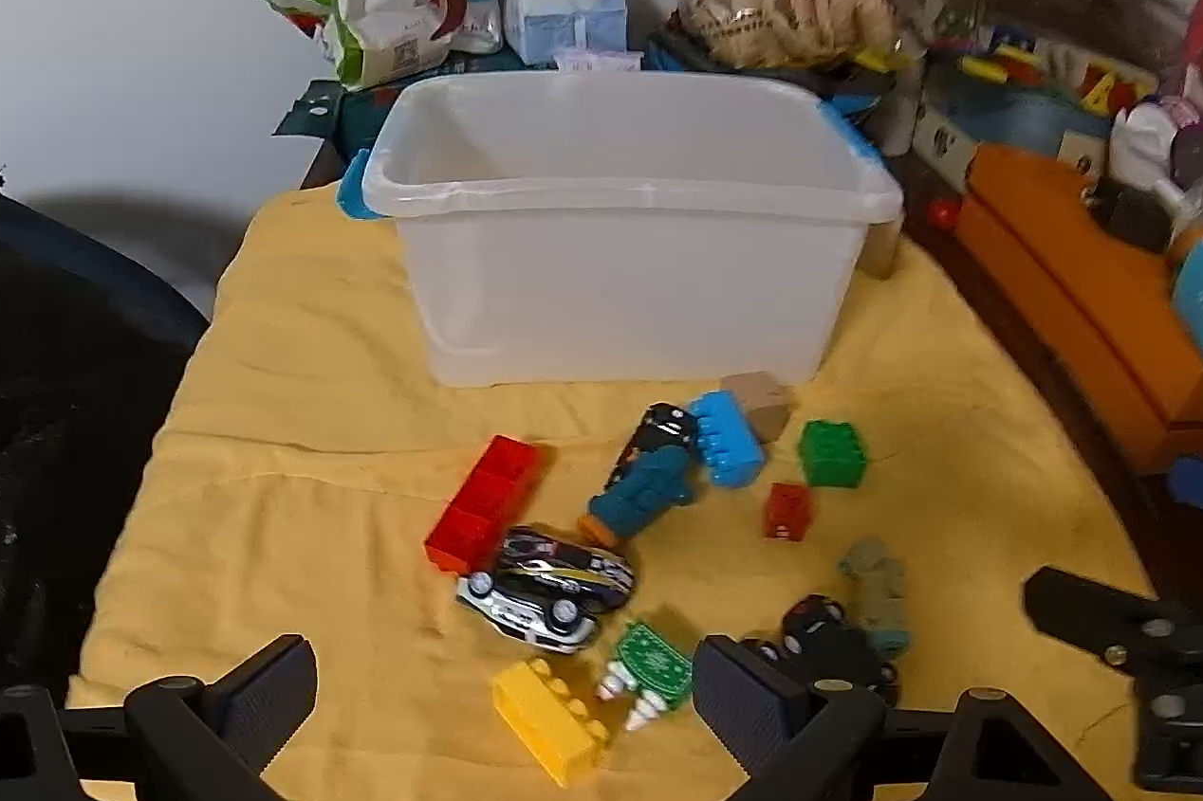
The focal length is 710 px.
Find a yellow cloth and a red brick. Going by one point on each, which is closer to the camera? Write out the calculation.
Yellow cloth: pixel (311, 476), depth ≈ 38.3 cm
Red brick: pixel (489, 499), depth ≈ 34.4 cm
Comparison: 34.4 < 38.3
Closer: red brick
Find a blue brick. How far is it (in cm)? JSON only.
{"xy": [730, 437], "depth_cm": 35.9}
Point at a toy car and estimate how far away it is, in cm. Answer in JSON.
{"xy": [550, 589], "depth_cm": 31.5}
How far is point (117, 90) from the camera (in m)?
0.715
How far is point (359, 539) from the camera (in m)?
0.355
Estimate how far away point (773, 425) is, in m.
0.378
